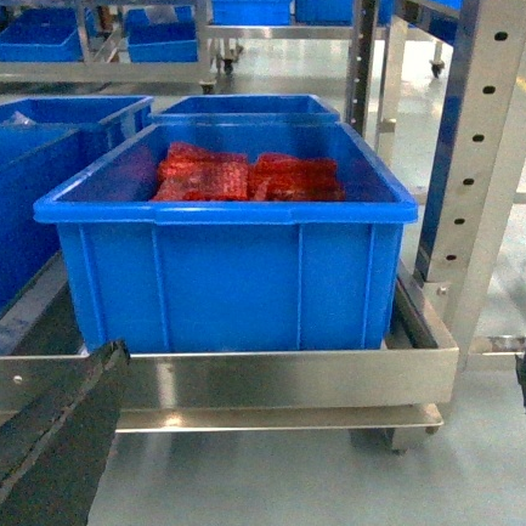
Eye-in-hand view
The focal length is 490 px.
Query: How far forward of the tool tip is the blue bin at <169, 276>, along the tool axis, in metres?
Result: 0.31 metres
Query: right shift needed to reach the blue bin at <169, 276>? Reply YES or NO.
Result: NO
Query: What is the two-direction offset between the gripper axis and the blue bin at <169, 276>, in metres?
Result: left by 0.12 metres and down by 0.19 metres
